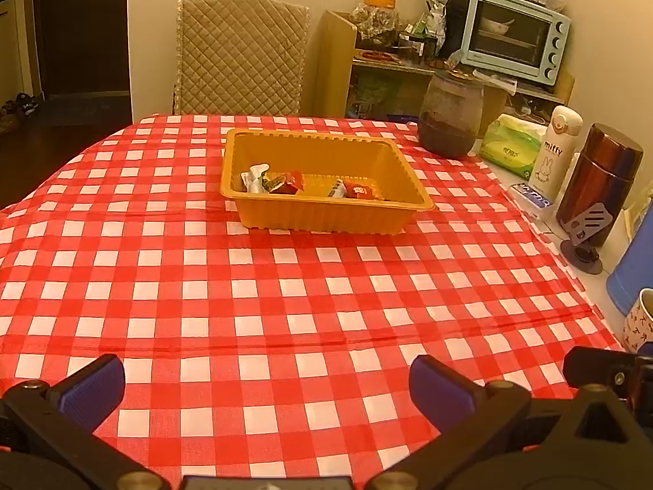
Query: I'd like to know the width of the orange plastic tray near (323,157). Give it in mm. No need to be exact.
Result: ~274 mm
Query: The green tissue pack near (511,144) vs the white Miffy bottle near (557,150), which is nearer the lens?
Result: the white Miffy bottle
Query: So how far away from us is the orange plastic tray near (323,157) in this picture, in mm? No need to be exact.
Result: ~693 mm
